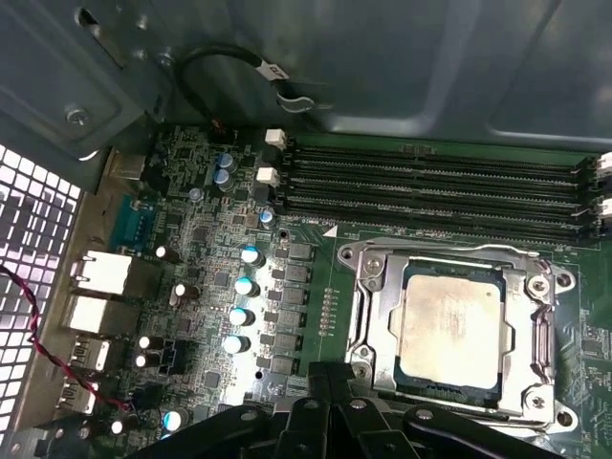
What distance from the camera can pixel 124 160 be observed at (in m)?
0.18

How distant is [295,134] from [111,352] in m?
0.14

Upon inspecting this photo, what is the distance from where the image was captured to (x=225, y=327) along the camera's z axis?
181 millimetres

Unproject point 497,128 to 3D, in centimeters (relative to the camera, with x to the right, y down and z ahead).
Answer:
(9.1, -5.0, 17.7)

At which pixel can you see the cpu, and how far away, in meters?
(449, 325), 0.160 meters

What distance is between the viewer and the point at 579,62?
13.1 cm

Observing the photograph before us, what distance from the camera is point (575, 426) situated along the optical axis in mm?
150

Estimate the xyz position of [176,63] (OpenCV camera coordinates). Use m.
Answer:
(-0.055, -0.073, 0.161)

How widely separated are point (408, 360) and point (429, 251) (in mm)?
50

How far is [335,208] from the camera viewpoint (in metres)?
0.19

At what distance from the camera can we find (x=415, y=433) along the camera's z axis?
0.343 feet

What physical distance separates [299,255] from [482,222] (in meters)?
0.09

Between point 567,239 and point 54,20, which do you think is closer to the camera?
point 54,20

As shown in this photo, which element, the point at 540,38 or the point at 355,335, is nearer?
the point at 540,38

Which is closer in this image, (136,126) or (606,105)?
(606,105)

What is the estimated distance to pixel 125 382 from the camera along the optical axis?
17.6 cm

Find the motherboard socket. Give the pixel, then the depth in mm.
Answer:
(374, 325), 167 mm

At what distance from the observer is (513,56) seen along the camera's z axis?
0.439 feet

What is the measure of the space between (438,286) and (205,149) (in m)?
0.14
